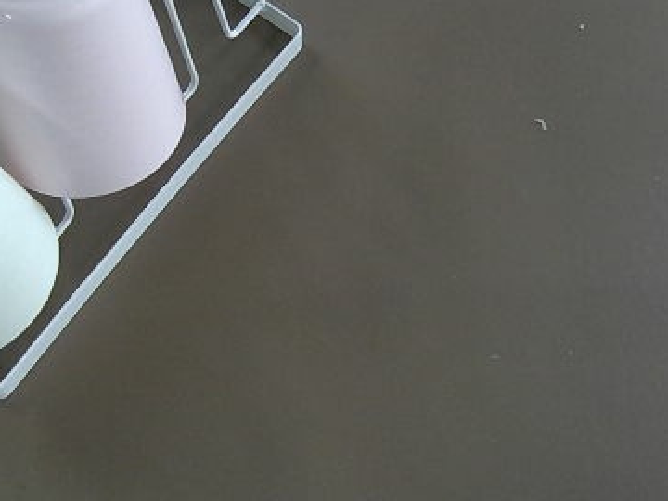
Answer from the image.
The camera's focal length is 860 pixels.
> depth from camera for pixel column 477, row 154
Approx. 431 millimetres
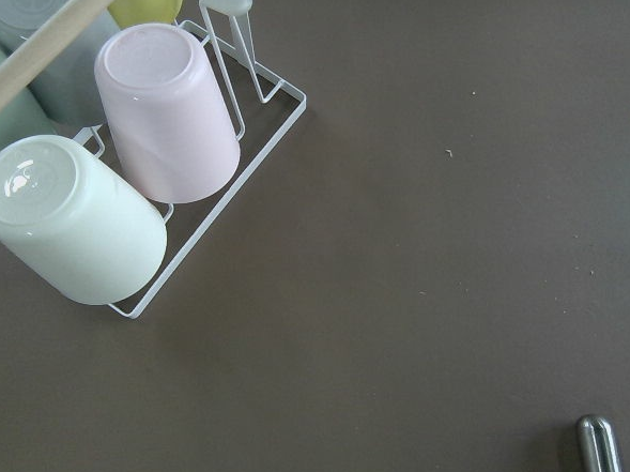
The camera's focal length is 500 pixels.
> depth from camera for pixel column 463, row 260
Approx. 398 millimetres
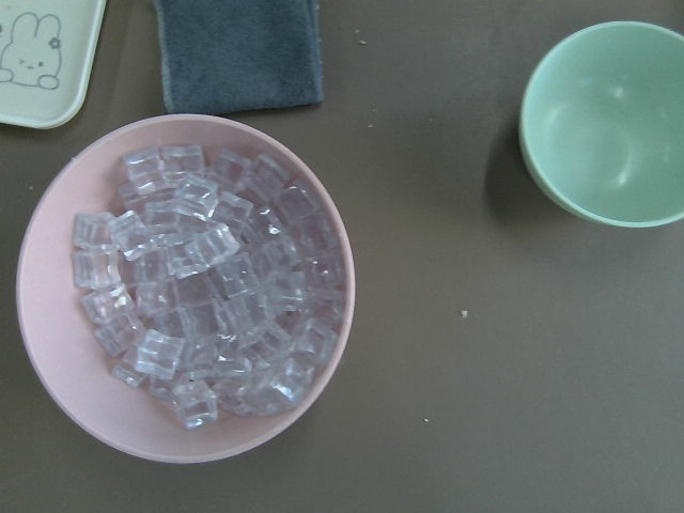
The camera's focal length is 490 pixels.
> depth from camera for pixel column 208, row 481
Approx. 345 millimetres
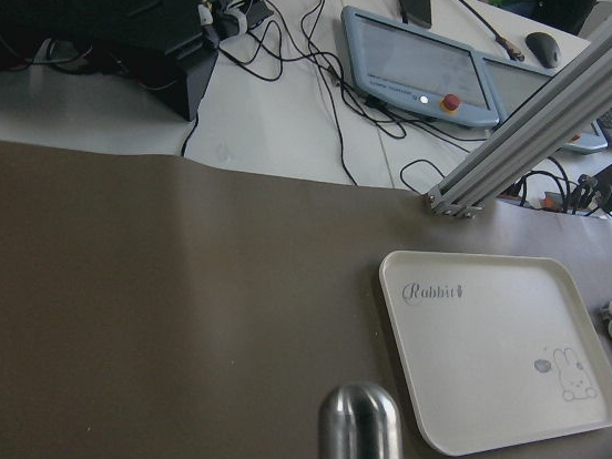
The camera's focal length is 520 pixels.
> depth from camera for pixel column 65, row 288
Approx. 422 millimetres
